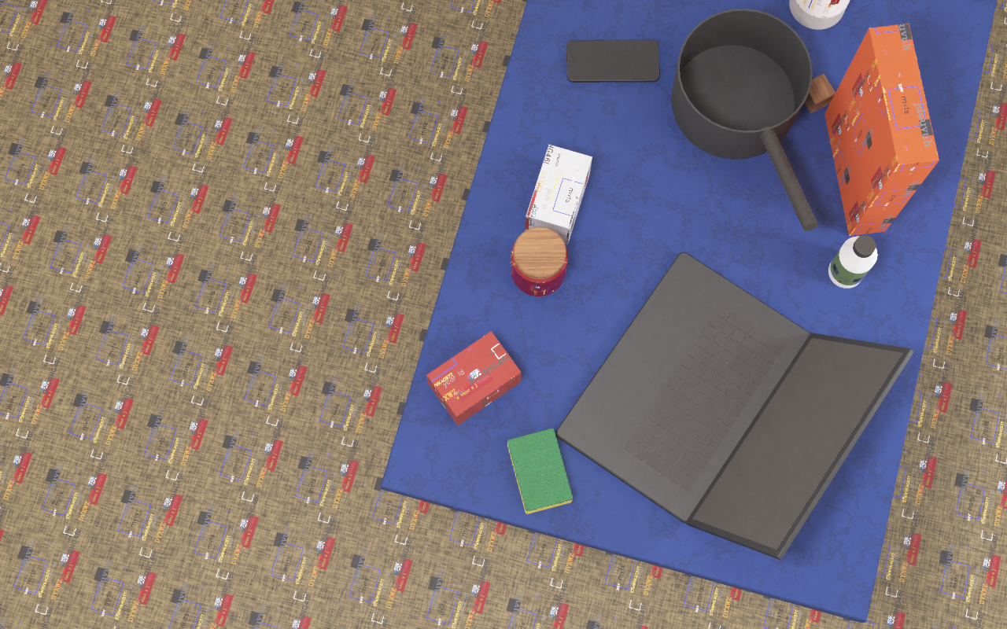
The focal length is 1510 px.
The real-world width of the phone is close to 0.07m.
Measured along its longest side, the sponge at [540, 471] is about 0.11m.
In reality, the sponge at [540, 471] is 0.07m wide.
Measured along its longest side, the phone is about 0.14m.
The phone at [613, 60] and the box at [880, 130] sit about 0.48m from each other.
